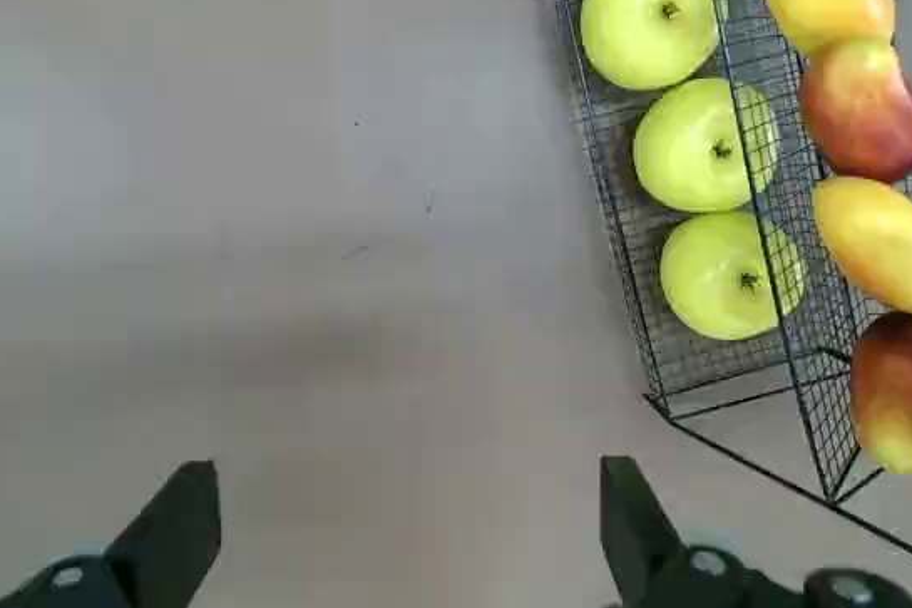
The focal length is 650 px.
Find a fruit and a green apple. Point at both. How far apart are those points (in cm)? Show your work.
Fruit: at (651, 32), depth ≈ 49.2 cm
Green apple: at (713, 273), depth ≈ 52.3 cm
Gap in the image plane ≈ 19.5 cm
Depth gap = 52.3 − 49.2 = 3.1 cm
Total distance = √(gap in the image plane² + depth gap²) = √(19.5² + 3.1²) = 19.7 cm
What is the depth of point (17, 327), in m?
0.594
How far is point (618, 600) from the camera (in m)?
0.635
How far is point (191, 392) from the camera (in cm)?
60.5
